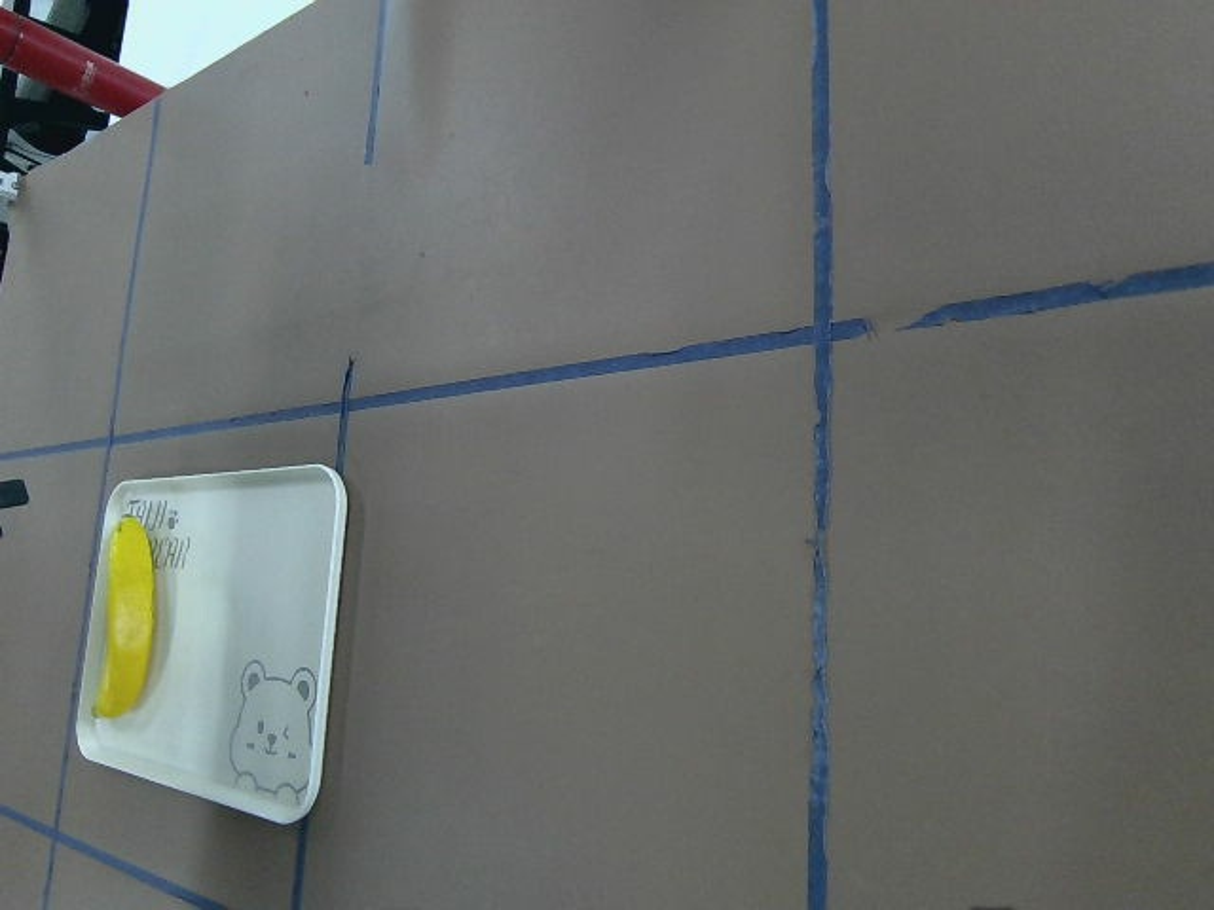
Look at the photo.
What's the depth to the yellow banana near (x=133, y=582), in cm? 81.3 cm
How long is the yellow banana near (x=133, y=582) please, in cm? 17.8 cm
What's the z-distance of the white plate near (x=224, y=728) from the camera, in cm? 71.7 cm
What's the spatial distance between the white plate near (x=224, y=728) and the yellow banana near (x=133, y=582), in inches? 7.5 in
